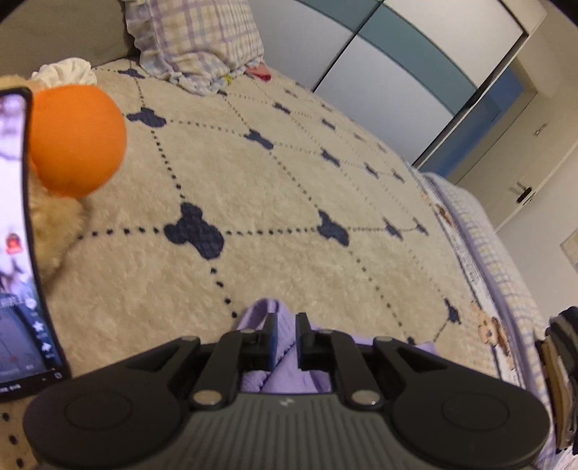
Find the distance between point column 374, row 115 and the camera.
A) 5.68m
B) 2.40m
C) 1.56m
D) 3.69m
C) 1.56m
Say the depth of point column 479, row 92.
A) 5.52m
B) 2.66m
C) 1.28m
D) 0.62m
C) 1.28m
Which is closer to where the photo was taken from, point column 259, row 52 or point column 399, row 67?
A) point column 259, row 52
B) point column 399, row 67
A) point column 259, row 52
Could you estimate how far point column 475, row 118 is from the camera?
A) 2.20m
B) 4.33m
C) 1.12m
A) 2.20m
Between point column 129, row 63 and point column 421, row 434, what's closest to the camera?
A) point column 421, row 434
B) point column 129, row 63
A) point column 421, row 434
